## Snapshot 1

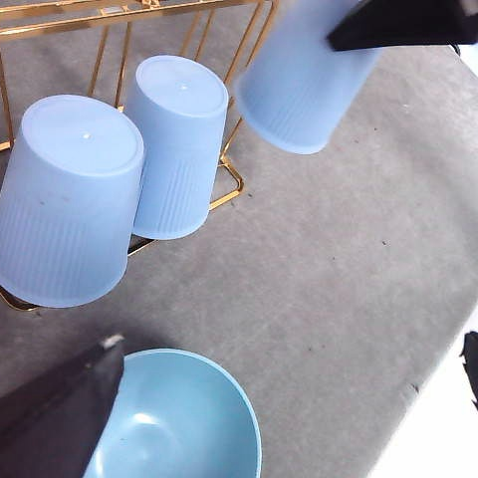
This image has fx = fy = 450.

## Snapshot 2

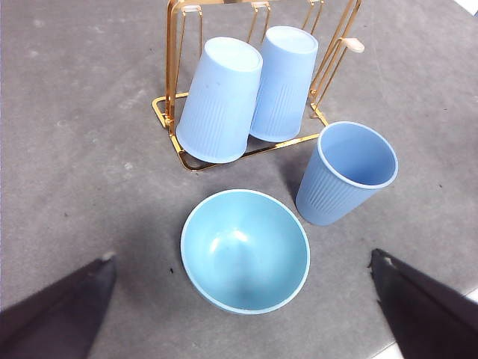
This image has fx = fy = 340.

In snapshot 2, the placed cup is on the right.
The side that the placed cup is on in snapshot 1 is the left.
